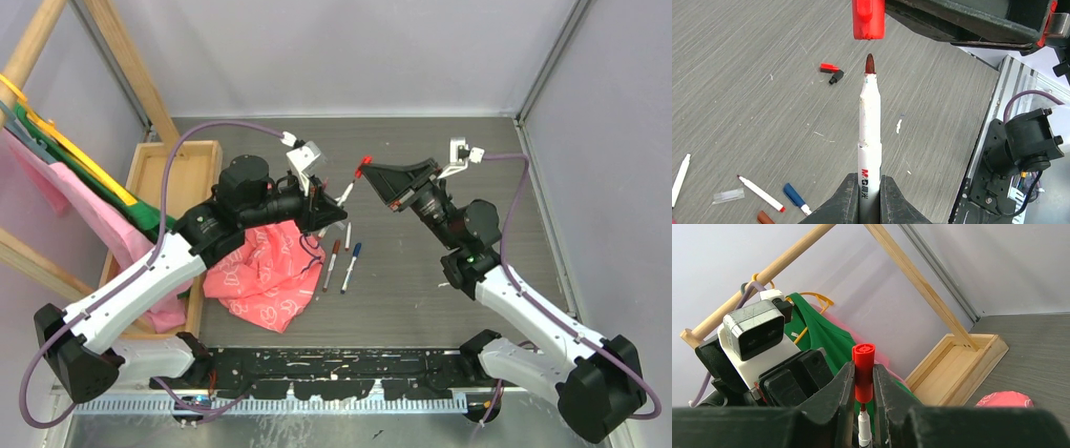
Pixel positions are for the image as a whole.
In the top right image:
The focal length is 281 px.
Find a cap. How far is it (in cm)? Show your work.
Position in the image: (867, 9)
Edges: (852, 8), (883, 7)
Span in pixels = sqrt((883 - 852)**2 + (8 - 7)**2) = 31 px
Physical span ~ 1.1 cm
Depth = focal length * physical span / span in pixels = 281 * 1.1 / 31 = 10.0 cm
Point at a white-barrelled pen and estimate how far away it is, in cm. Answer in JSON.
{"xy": [869, 140], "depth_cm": 11.2}
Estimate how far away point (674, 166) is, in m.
0.401
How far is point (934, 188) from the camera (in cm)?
49.6
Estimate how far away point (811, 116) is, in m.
0.488
